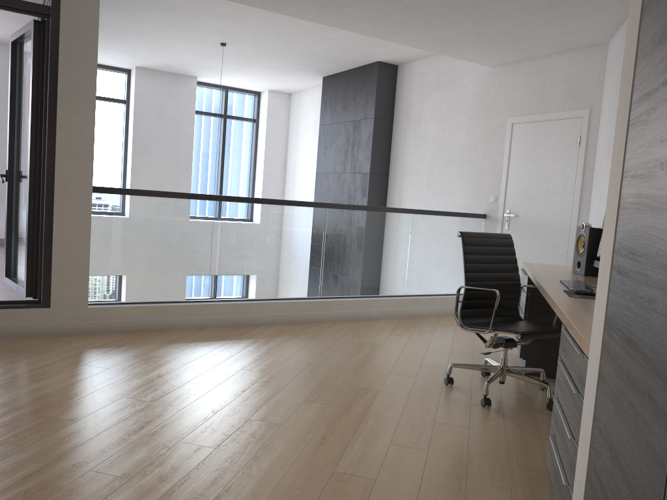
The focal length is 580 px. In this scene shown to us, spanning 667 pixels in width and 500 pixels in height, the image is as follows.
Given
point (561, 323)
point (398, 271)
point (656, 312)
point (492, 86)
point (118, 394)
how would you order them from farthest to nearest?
point (492, 86) → point (398, 271) → point (561, 323) → point (118, 394) → point (656, 312)

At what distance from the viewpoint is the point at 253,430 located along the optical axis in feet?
9.13

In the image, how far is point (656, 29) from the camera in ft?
4.42

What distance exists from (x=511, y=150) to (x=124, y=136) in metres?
6.44

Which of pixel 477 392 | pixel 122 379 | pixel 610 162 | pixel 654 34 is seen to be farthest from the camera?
pixel 610 162

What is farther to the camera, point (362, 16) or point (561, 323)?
point (362, 16)

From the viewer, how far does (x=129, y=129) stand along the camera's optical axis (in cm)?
943

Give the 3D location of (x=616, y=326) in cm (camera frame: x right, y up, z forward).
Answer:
(71, -19, 145)

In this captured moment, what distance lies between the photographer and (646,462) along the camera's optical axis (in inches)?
44.2

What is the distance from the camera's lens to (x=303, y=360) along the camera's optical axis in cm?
404

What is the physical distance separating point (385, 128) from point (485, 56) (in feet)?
6.93

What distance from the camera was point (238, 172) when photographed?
1072cm

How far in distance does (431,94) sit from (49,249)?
16.0 feet

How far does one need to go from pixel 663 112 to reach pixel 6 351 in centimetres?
389

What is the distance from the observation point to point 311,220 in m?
5.27

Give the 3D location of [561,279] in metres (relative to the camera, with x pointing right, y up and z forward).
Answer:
(1.40, -0.18, 3.55)

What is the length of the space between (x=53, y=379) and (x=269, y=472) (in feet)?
5.27

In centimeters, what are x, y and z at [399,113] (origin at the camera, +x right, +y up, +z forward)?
(89, 183, 775)

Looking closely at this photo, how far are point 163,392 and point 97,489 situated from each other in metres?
1.07

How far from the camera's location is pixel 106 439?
2559mm

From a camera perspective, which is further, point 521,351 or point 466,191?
point 466,191

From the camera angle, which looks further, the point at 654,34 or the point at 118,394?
the point at 118,394

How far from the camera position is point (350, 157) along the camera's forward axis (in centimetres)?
819
